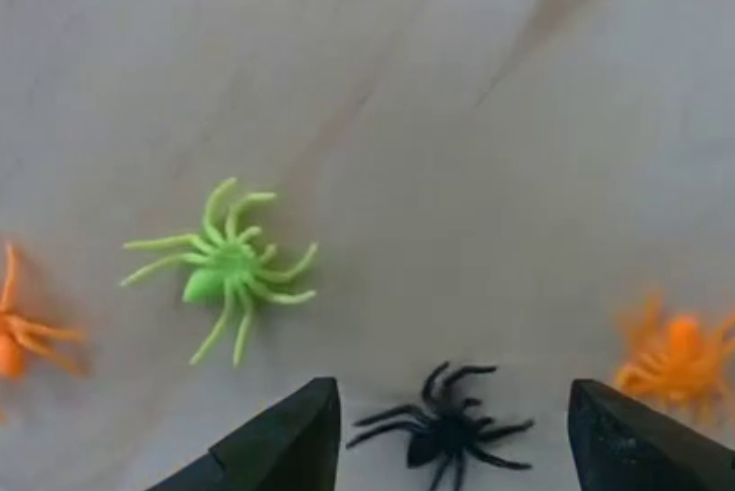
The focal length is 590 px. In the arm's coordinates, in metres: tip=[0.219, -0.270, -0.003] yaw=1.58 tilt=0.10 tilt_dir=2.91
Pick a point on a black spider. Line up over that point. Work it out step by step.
Black spider: at (440, 432)
Where the gripper would land: (458, 397)
Gap right in the picture ≈ -0.003 m
Gap up in the picture ≈ -0.007 m
Picture right, in the arm's axes = (cos(yaw), sin(yaw)) = (cos(1.58), sin(1.58)) = (-0.009, 1.000)
Picture up, in the arm's axes = (-sin(yaw), cos(yaw)) = (-1.000, -0.009)
Move = gap right × picture right + gap up × picture up = -0.003 × (-0.009, 1.000) + (-0.007) × (-1.000, -0.009) = (0.007, -0.003) m
New position = tip + move = (0.219, -0.270) + (0.007, -0.003) = (0.226, -0.273) m
Distance to move = √(0.007² + (-0.003)²) = 0.008 m
Lined up already (within 0.02 m)? 0.008 < 0.02, so yes
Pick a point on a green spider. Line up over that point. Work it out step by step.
Green spider: at (227, 278)
Where the gripper would land: (458, 397)
Gap right in the picture ≈ -0.043 m
Gap up in the picture ≈ 0.024 m
Picture right, in the arm's axes = (cos(yaw), sin(yaw)) = (cos(1.58), sin(1.58)) = (-0.009, 1.000)
Picture up, in the arm's axes = (-sin(yaw), cos(yaw)) = (-1.000, -0.009)
Move = gap right × picture right + gap up × picture up = -0.043 × (-0.009, 1.000) + 0.024 × (-1.000, -0.009) = (-0.024, -0.043) m
New position = tip + move = (0.219, -0.270) + (-0.024, -0.043) = (0.195, -0.313) m
Distance to move = √((-0.024)² + (-0.043)²) = 0.049 m
Lined up already (within 0.02 m)? 0.049 ≥ 0.02, so no
